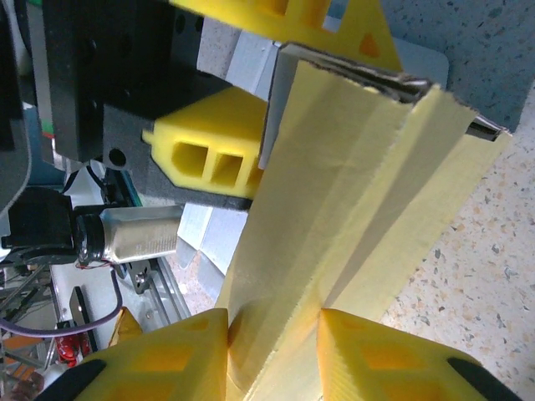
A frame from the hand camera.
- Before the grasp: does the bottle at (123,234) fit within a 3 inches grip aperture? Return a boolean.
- true
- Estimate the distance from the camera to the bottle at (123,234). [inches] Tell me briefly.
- It's about 11.4 inches away.
